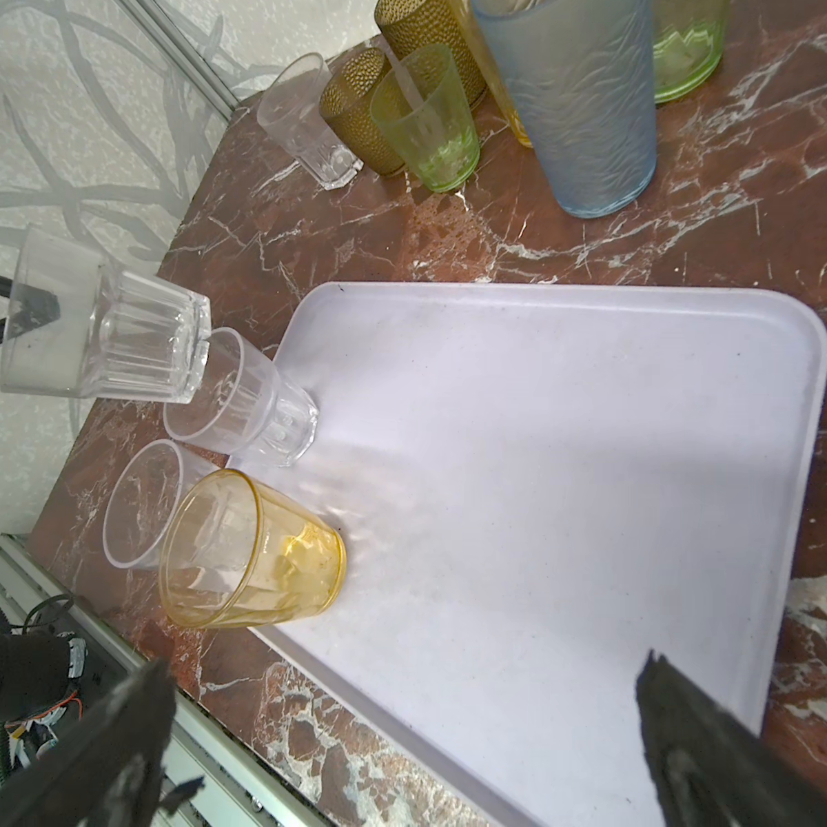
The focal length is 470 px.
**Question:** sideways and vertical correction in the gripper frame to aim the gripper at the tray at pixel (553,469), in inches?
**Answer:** right by 3.6 inches / down by 2.3 inches

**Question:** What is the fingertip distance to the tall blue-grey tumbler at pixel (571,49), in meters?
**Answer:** around 0.269 meters

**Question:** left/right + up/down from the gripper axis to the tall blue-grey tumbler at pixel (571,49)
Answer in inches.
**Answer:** right by 3.4 inches / up by 5.3 inches

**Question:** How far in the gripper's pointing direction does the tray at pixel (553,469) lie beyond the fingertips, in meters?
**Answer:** around 0.166 meters

